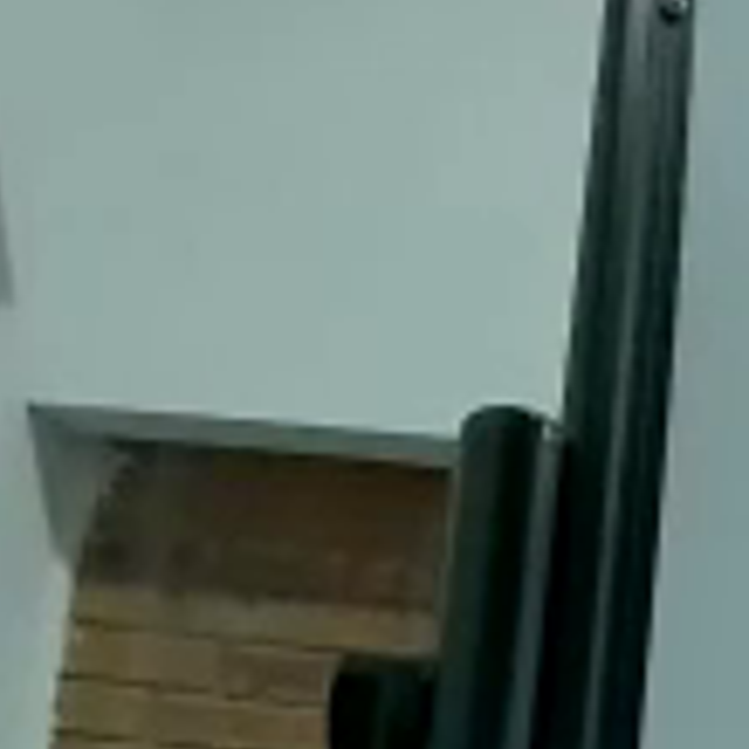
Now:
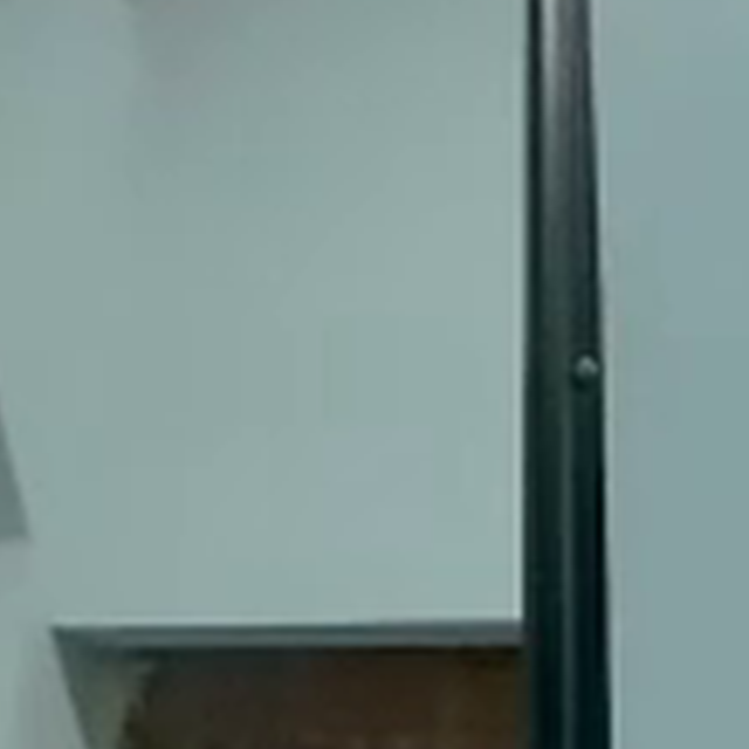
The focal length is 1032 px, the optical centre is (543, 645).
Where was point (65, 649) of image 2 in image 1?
[39, 427]
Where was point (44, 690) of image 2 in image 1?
[13, 470]
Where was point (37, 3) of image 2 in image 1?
out of view
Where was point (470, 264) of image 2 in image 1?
[509, 81]
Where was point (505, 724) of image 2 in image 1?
[489, 559]
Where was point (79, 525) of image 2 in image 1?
[69, 296]
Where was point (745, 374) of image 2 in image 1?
out of view
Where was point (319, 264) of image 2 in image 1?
[351, 63]
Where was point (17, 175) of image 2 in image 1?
out of view
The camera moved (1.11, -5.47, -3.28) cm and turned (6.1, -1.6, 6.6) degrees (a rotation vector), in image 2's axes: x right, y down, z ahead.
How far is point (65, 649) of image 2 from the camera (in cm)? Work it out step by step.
Match in image 1: (39, 427)
Lens distortion: too large to triangulate
Estimated depth: about 98.1 cm
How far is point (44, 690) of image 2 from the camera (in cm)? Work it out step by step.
Match in image 1: (13, 470)
Lens distortion: too large to triangulate
Estimated depth: about 94.9 cm
